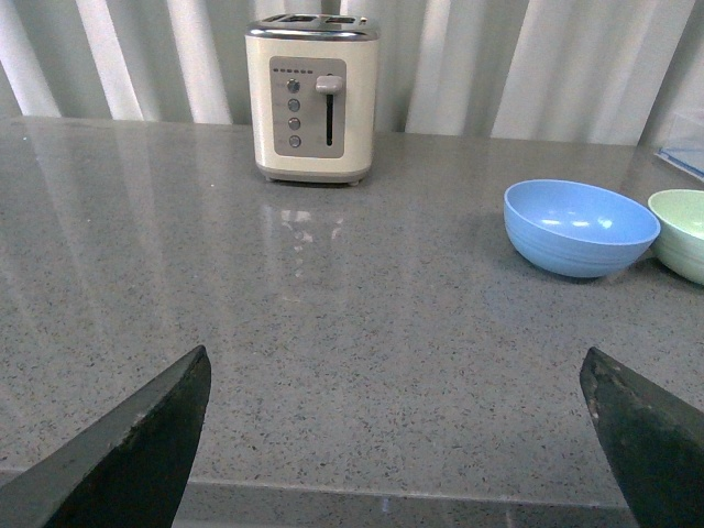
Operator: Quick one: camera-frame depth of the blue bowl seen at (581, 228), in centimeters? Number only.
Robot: 45.1
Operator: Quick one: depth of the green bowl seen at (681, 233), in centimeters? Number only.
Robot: 37.8
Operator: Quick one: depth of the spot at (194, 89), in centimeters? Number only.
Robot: 77.1
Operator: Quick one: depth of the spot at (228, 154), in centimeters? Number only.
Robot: 67.0
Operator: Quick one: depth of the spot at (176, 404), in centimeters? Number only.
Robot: 8.2
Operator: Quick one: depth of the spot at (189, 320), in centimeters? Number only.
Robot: 33.7
